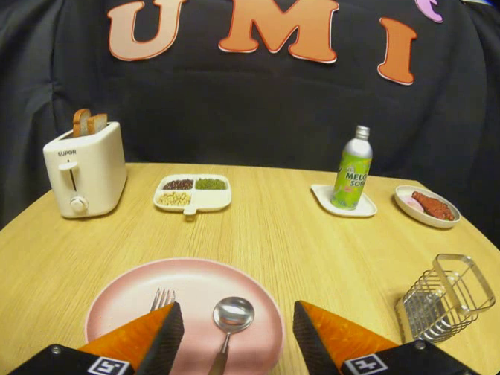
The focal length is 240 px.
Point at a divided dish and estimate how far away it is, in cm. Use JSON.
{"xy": [192, 194], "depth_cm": 49.0}
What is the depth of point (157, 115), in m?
0.73
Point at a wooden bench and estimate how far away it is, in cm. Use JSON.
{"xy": [277, 227], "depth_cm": 42.5}
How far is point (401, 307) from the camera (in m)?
0.23
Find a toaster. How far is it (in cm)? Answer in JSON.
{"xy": [86, 172], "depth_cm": 36.4}
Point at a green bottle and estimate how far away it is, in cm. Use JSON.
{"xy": [352, 168], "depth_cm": 43.4}
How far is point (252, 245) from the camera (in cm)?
37.6
